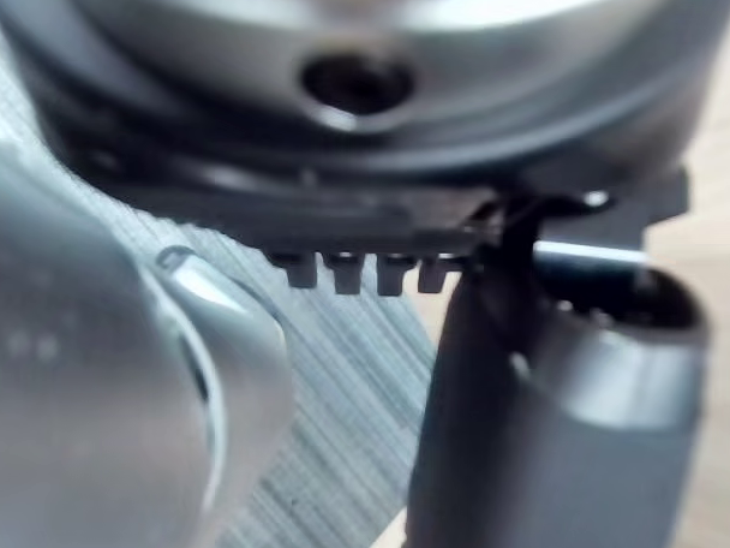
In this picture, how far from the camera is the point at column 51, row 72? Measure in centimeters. Its depth is about 4.6 cm.
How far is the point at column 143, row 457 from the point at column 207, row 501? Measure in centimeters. It comes to 5.0 cm.
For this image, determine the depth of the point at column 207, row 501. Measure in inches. I'd estimate 5.7 in.
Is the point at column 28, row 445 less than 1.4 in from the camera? no
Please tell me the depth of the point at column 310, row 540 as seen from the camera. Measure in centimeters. Somewhere near 51.4 cm.
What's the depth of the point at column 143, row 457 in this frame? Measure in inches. About 4.3 in.
